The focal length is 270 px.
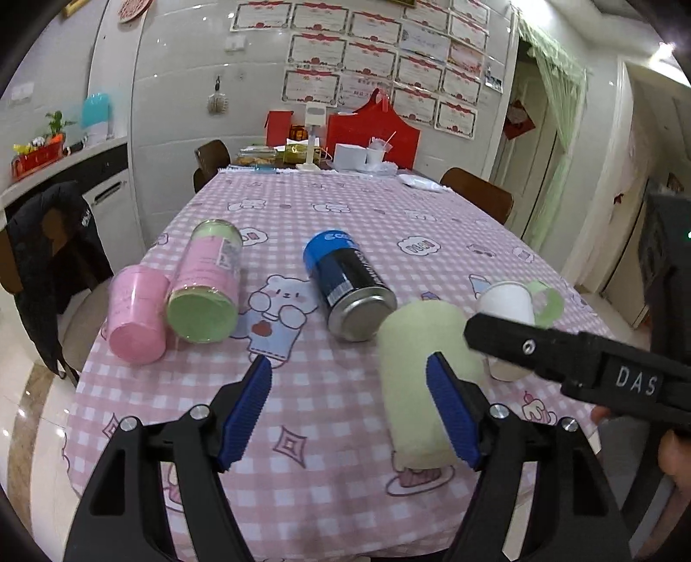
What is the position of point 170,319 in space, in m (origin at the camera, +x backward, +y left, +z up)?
(-0.187, 0.148, -0.025)

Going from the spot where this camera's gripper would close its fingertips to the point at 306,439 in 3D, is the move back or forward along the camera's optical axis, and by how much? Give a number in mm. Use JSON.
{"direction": "forward", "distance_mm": 35}

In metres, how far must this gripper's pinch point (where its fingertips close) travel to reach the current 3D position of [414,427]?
0.06

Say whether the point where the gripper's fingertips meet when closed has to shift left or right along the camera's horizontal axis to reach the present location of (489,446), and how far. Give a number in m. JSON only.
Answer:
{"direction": "right", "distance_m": 0.041}

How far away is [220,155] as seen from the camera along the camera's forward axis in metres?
0.85

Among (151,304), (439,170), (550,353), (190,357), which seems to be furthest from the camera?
(439,170)

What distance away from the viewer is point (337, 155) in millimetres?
915

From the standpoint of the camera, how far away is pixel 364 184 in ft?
2.42

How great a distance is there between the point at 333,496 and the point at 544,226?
2.48 meters

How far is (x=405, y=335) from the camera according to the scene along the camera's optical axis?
17.5 cm

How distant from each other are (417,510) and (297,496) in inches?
3.19

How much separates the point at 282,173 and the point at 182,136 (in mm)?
796

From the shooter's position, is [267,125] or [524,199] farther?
[524,199]

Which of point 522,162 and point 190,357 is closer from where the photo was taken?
point 190,357

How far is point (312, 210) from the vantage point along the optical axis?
0.51 meters

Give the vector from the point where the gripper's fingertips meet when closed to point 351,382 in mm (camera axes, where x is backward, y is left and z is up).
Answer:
(-82, -4, -43)

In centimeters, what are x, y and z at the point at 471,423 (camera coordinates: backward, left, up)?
(-6.7, -3.8, -4.1)

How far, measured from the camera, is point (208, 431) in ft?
0.21

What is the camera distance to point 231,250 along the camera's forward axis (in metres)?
0.24

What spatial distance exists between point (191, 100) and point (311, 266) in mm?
1310

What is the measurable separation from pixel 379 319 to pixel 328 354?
0.06 metres

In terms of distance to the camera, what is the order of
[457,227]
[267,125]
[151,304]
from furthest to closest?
[267,125]
[457,227]
[151,304]

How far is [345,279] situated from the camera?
0.23 m

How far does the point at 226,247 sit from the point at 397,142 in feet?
3.59

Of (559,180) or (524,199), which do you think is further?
(524,199)

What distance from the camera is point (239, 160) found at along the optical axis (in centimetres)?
79.2

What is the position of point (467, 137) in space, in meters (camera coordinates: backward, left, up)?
(-1.287, -0.712, 0.902)
